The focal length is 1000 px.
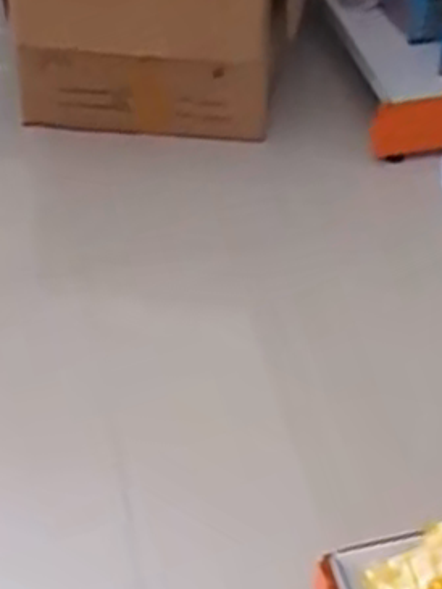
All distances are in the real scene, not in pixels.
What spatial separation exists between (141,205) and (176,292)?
164 mm

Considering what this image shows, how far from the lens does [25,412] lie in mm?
1552

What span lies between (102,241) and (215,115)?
26.7cm

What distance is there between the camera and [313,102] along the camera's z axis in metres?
1.562

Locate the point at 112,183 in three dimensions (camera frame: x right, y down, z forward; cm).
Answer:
(-18.7, -19.1, 169.9)

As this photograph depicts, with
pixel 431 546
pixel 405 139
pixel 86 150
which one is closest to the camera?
pixel 431 546

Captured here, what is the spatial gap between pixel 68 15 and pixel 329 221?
1.629 ft

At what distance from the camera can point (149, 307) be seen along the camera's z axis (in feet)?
5.137

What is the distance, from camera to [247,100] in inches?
60.23

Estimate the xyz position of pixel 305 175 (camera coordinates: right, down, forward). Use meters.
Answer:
(0.132, -0.188, 1.566)

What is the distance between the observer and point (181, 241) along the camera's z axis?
1.557 meters

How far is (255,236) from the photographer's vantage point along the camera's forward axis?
1.540m

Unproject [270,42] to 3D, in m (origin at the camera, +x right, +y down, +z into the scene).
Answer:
(0.073, -0.376, 1.483)

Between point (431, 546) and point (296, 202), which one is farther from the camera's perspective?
point (296, 202)

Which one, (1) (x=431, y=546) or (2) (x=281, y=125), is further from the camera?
(2) (x=281, y=125)

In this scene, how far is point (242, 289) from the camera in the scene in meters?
1.550

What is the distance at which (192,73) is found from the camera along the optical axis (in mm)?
1506

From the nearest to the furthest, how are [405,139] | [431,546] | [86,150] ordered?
1. [431,546]
2. [405,139]
3. [86,150]

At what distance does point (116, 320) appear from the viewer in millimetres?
1577

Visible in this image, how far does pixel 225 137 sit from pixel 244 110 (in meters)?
0.061

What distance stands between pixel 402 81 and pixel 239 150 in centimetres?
29.0

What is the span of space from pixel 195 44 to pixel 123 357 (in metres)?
0.496
